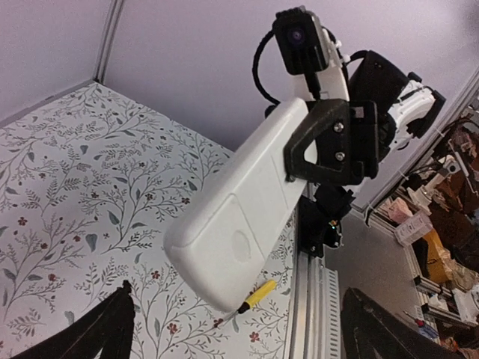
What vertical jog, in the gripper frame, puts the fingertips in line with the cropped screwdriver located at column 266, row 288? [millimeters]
267 down
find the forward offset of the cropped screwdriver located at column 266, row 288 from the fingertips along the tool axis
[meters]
0.228
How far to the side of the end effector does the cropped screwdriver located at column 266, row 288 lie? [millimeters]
50 right
